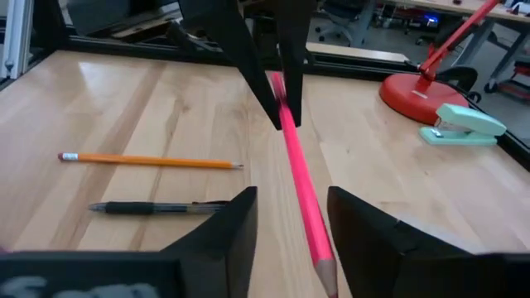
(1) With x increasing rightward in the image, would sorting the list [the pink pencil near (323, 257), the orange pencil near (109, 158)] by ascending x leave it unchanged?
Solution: no
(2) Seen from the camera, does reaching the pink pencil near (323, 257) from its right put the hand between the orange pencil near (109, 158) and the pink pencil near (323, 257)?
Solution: no
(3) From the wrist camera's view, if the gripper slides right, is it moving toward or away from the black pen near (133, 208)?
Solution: away from
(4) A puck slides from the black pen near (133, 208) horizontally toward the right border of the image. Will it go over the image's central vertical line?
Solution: yes
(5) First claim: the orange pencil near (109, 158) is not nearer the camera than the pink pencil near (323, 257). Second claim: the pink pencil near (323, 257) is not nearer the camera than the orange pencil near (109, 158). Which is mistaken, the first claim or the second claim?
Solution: the second claim
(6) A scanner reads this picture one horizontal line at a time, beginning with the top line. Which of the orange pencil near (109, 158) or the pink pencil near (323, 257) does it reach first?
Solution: the orange pencil
